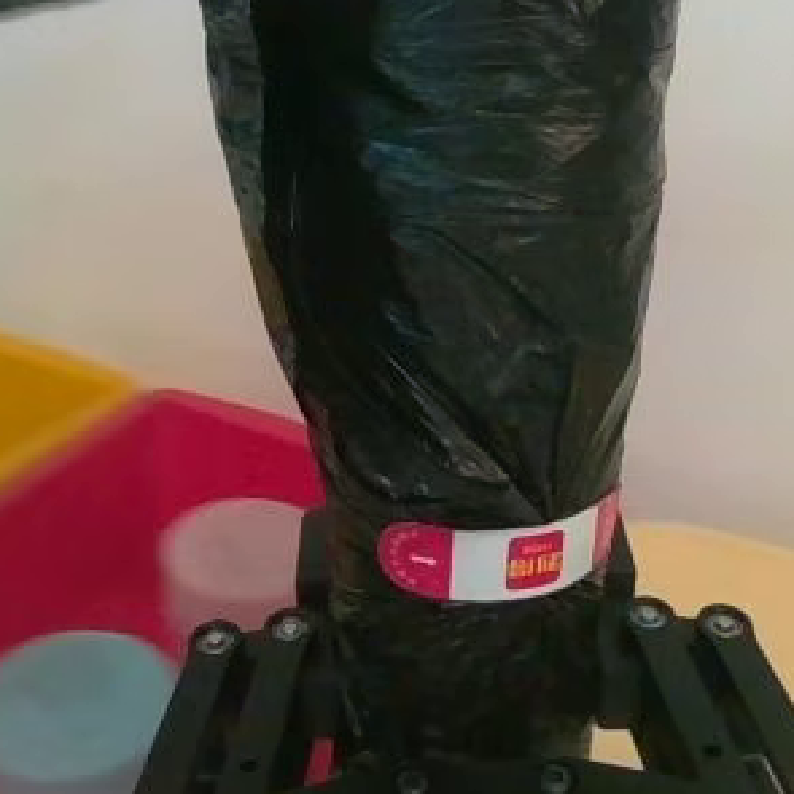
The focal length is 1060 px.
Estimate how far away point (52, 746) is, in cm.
24.3
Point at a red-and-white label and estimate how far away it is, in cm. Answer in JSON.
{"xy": [440, 563], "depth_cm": 13.3}
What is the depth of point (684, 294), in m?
0.408
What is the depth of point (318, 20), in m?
0.104
